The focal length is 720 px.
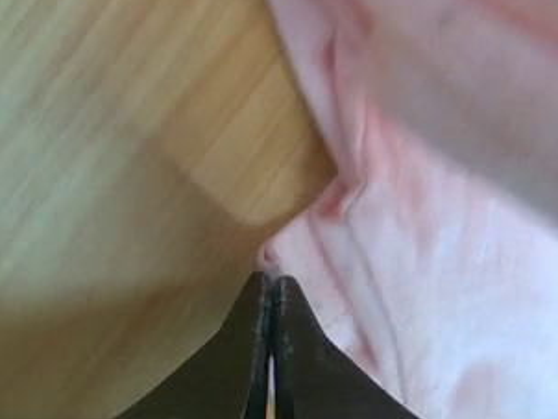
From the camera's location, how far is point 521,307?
0.182 meters

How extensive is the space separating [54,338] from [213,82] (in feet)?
0.185

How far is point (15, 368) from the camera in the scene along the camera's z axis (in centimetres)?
12.2

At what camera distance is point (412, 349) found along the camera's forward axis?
0.539 feet

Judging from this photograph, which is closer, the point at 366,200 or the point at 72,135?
the point at 72,135

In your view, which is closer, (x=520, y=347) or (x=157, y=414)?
(x=157, y=414)

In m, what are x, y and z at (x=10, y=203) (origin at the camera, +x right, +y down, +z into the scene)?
(-0.045, -0.001, 0.120)

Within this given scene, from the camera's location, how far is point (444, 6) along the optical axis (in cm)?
11.8

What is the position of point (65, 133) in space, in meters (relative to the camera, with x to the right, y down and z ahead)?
(-0.037, -0.013, 0.125)

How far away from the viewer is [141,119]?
5.22 inches

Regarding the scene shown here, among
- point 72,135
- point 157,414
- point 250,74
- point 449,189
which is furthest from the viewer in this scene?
point 449,189

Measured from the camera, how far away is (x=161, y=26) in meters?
0.134

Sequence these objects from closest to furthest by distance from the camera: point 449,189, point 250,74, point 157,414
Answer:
1. point 157,414
2. point 250,74
3. point 449,189

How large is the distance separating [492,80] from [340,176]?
0.161 ft

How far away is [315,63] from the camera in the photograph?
0.150 m

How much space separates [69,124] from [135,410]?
0.059 meters

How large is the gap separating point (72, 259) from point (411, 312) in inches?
3.02

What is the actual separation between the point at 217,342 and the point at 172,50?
0.057m

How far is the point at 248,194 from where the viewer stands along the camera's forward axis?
148mm

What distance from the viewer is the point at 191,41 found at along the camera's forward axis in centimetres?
13.8

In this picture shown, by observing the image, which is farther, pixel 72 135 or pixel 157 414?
pixel 72 135

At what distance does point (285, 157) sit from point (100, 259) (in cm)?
4.5

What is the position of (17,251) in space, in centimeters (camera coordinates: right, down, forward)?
(-4.4, 0.7, 12.1)
